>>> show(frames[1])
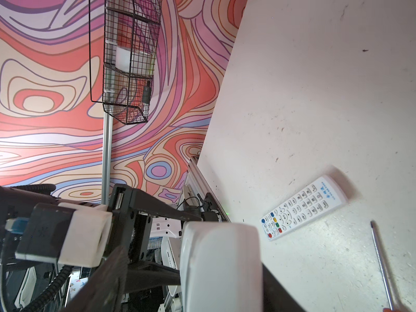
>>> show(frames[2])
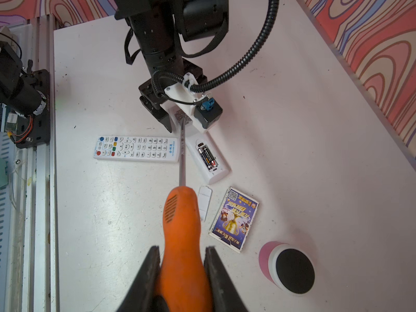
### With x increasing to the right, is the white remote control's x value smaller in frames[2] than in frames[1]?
Yes.

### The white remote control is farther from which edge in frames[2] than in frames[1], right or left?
Right.

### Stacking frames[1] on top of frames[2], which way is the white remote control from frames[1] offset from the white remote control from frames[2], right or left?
Right.

